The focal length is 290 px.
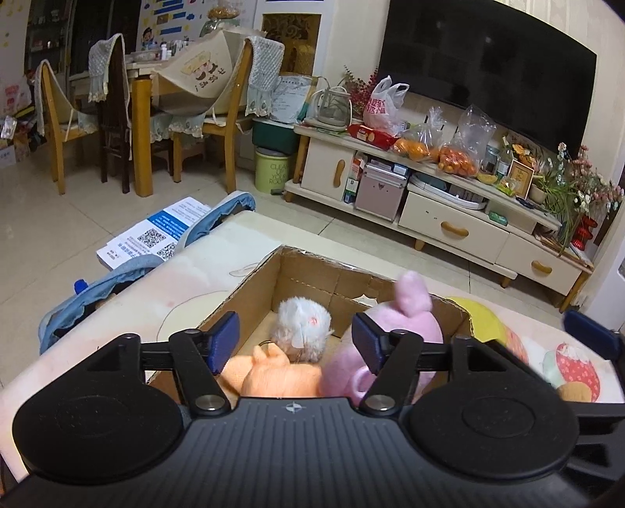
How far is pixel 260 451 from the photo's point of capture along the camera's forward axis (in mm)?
48

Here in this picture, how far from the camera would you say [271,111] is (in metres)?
1.453

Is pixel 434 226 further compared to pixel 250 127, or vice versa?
pixel 250 127

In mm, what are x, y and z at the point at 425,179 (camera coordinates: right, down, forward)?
(573, -323, 1171)

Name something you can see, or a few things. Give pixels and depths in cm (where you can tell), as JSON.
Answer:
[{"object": "cardboard box", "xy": [313, 274], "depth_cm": 27.9}, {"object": "table", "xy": [117, 332]}, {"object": "yellow toy", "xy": [482, 321], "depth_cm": 35.9}]

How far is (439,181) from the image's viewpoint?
3.760ft

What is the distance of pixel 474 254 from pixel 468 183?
33.2 centimetres

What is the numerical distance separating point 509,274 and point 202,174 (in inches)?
69.91

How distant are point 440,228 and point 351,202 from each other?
0.439 meters

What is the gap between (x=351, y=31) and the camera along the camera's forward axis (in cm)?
116.8

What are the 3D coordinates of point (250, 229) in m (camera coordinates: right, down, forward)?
(-0.074, -0.037, 0.467)

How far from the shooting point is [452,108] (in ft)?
3.641

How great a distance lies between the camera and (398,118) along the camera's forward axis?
113.7 centimetres

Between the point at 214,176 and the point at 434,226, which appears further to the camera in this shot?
the point at 214,176

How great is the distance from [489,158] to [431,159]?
1.241ft

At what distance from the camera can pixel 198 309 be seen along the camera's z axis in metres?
0.312

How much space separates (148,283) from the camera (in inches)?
12.81

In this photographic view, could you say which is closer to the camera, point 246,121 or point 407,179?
point 407,179
